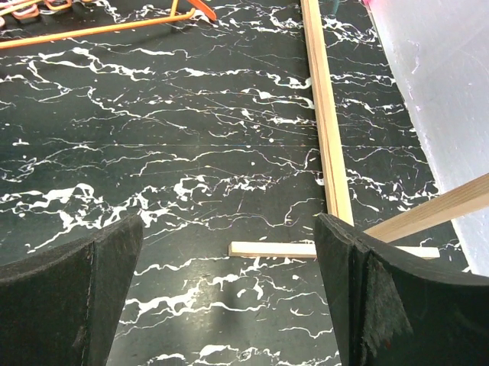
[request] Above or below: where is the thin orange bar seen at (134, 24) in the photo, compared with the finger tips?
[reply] above
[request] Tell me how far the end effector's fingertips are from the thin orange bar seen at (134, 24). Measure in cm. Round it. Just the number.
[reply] 41
